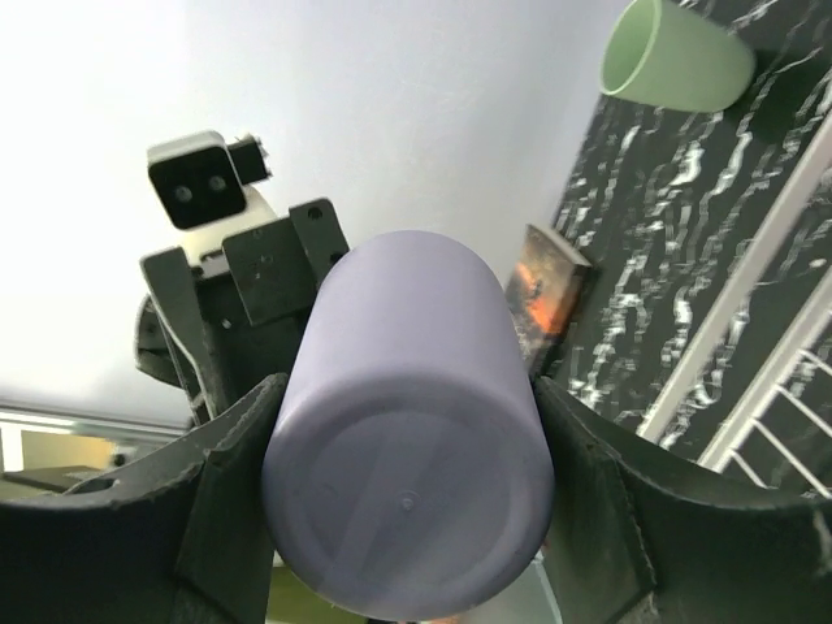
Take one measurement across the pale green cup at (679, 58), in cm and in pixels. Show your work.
Real size ≈ 11.9 cm
Opposite edges: (610, 41), (751, 76)
Apparent size = √((751 - 610)² + (76 - 41)²) = 145 px
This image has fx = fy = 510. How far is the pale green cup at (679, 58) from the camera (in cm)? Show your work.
Distance = focal length · real size / apparent size = 510 · 11.9 / 145 = 41.9 cm
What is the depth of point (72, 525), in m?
0.054
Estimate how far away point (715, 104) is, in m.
0.433
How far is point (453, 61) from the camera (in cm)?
66.0
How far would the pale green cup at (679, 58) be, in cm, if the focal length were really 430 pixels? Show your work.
Distance = focal length · real size / apparent size = 430 · 11.9 / 145 = 35.3 cm
